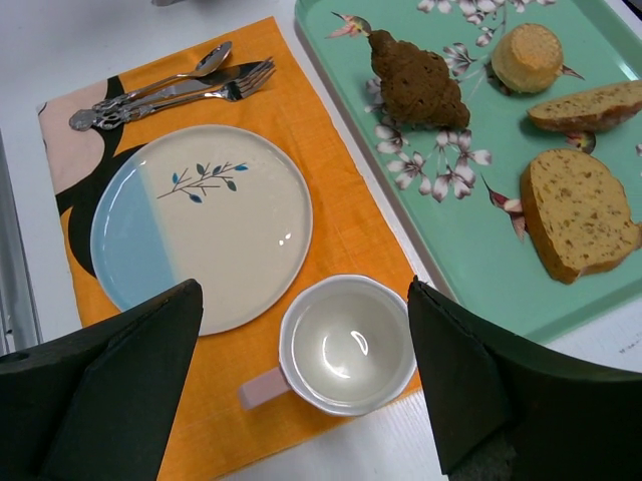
Distance from camera: which is greater, the point at column 10, row 155 or the point at column 255, row 260?

The point at column 10, row 155.

Distance from camera: which is greater, the point at column 620, row 316 or the point at column 404, row 318?

The point at column 620, row 316.

Distance from camera: which is greater, the point at column 170, row 179 or the point at column 65, row 36?

The point at column 65, row 36.

camera to the point at column 324, row 94 distance pls
A rough figure will do.

Roughly 420 mm.

Tell me the distance between the point at column 255, row 260 and the point at column 620, row 316. A rough figure will do.

Roughly 324 mm.

Please compute the straight-line distance between the point at column 65, row 36 and the point at column 170, row 179. A rough figure will do.

Roughly 254 mm.

